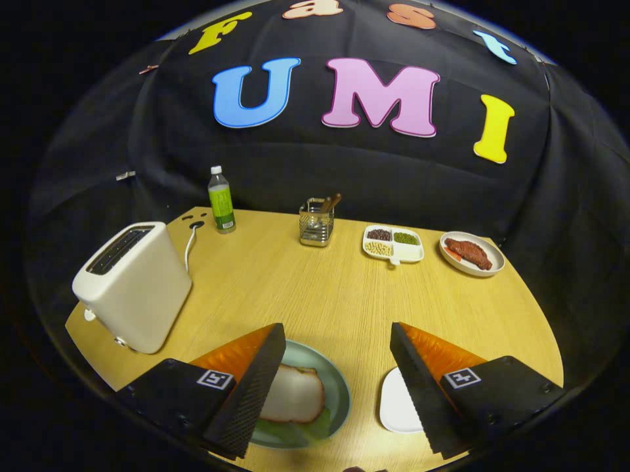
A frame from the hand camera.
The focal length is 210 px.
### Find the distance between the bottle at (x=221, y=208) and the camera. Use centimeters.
About 55.4 cm.

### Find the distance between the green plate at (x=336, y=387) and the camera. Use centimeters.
About 20.5 cm.

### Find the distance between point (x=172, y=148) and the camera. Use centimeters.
About 66.7 cm.

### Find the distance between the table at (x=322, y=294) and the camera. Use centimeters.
About 38.5 cm.

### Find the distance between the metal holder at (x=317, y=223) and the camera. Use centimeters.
About 51.4 cm.

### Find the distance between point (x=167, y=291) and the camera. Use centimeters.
About 28.1 cm.

